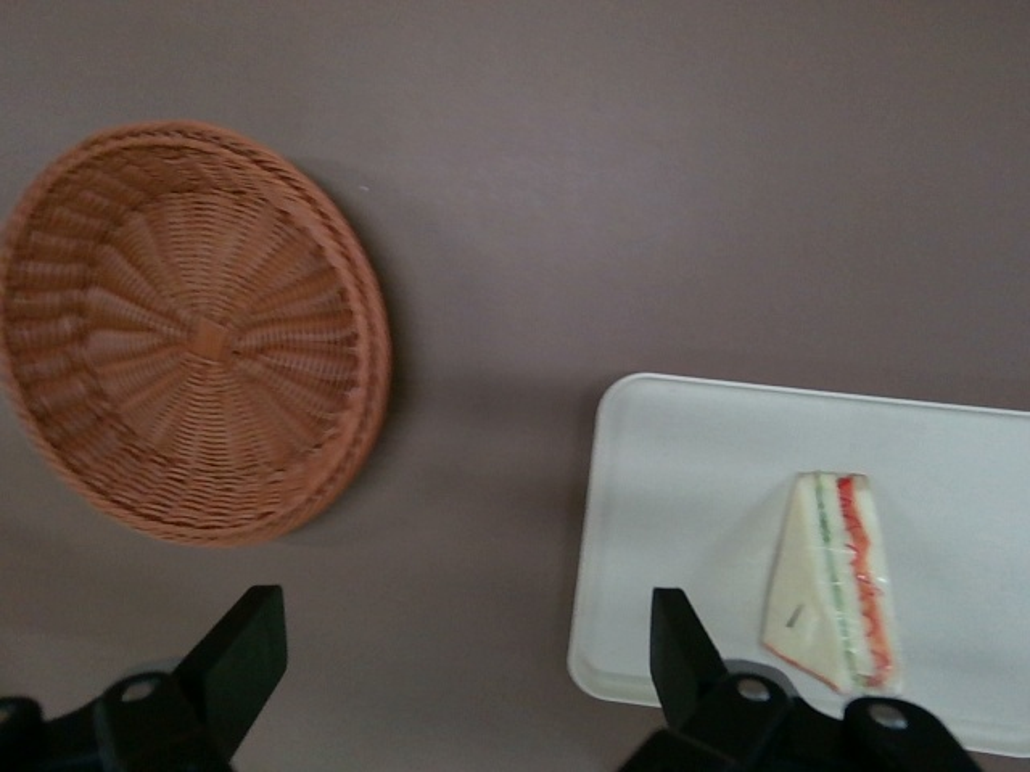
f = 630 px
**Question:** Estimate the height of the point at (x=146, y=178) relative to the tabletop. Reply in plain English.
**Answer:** It's 3.0 cm up.

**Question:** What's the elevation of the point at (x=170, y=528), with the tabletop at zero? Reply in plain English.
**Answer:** It's 5.3 cm up.

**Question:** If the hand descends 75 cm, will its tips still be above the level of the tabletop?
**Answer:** No

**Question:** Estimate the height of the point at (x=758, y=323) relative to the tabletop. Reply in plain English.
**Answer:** It's 0.0 cm up.

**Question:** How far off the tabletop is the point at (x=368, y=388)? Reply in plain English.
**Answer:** Its height is 6.1 cm.

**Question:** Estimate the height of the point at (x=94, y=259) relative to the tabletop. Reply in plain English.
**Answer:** Its height is 1.6 cm.

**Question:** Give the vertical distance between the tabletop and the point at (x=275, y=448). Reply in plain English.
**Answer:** Its height is 1.5 cm.

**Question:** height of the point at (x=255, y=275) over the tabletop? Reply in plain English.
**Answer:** Its height is 1.5 cm.

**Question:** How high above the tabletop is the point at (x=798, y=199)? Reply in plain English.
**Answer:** It's 0.0 cm up.

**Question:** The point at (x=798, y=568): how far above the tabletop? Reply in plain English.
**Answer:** Its height is 2.5 cm.

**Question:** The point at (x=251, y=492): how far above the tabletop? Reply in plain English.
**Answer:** Its height is 2.5 cm.

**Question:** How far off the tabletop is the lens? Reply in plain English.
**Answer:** It's 45.5 cm up.

